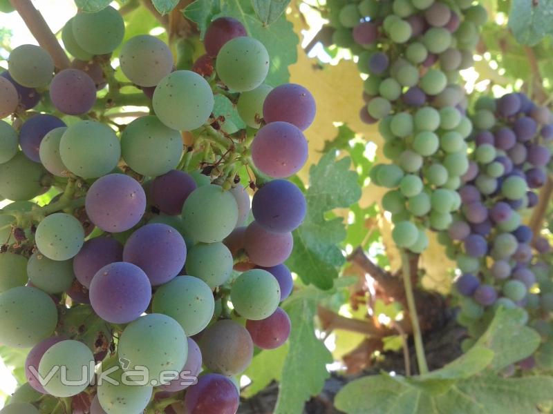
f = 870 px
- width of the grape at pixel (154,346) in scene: 0.015 metres.
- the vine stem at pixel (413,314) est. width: 0.003 metres.
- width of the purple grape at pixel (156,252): 0.014 metres.
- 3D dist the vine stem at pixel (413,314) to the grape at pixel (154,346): 0.244 metres.
